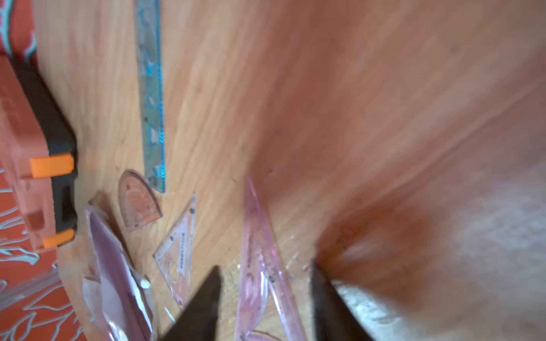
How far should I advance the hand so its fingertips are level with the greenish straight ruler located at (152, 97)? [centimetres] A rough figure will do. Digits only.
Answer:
9
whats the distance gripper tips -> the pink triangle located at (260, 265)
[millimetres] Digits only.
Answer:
25
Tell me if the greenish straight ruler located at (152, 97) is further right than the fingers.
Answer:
no
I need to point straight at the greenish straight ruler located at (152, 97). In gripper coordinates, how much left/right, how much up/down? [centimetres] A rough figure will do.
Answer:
9 left, 7 up
